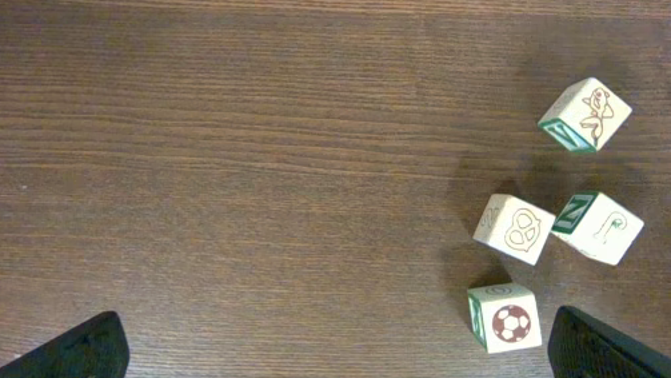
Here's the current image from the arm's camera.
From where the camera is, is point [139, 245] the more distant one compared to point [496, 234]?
yes
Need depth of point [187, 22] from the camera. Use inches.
11.0 in
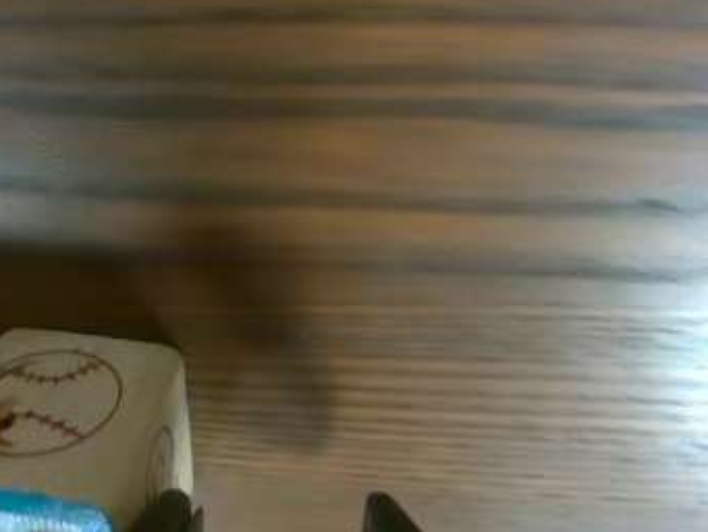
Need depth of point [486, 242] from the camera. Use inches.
3.5 in
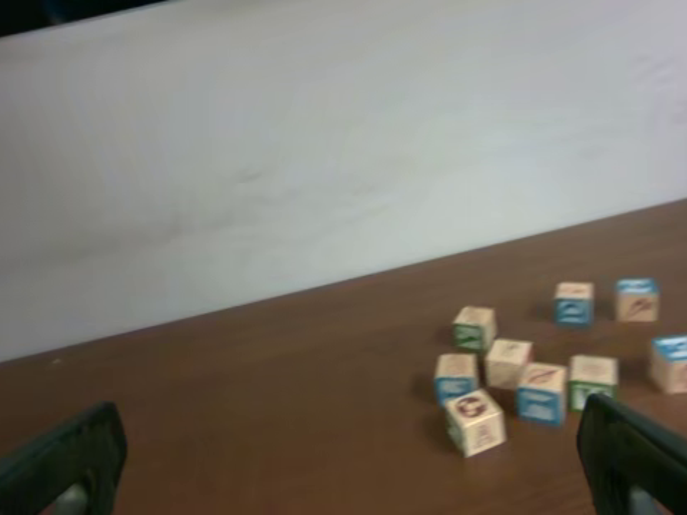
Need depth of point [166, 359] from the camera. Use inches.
22.1 in
